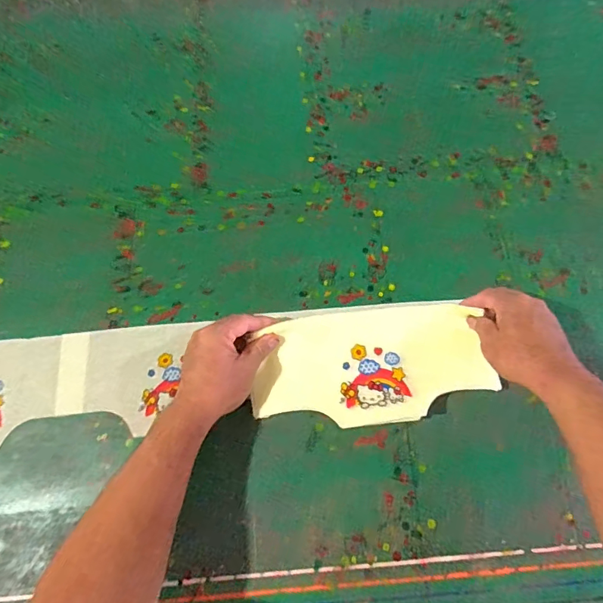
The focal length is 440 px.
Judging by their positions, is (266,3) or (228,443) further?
(266,3)

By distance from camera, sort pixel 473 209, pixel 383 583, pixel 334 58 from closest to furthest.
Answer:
pixel 383 583 → pixel 473 209 → pixel 334 58

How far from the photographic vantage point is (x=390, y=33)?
77.0cm

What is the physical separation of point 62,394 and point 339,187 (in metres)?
0.47

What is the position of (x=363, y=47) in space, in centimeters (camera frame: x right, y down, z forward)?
(10.6, -43.8, 76.3)

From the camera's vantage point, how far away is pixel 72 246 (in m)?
0.63

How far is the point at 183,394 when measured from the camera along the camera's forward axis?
18.32 inches

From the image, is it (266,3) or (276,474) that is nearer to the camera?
(276,474)

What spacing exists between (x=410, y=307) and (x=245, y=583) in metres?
0.36

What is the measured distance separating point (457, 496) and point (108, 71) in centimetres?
80.8

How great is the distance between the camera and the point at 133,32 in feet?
2.46

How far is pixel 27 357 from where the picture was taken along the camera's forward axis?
1.829 feet

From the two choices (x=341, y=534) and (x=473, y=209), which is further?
(x=473, y=209)

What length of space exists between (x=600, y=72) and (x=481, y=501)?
0.70m

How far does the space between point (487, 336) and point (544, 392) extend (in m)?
0.09

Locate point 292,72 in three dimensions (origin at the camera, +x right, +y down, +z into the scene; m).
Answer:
(-0.014, -0.379, 0.734)

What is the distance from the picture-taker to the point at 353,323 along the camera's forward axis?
0.55m

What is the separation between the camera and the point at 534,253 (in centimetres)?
60.3

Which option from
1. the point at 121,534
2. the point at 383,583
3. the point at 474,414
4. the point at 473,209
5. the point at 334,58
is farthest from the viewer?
the point at 334,58

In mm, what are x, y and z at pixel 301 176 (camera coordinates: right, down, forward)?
(0, -188, 666)

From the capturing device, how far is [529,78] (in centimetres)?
71.7

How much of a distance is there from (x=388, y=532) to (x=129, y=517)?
0.897 ft

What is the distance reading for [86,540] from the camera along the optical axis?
14.99 inches
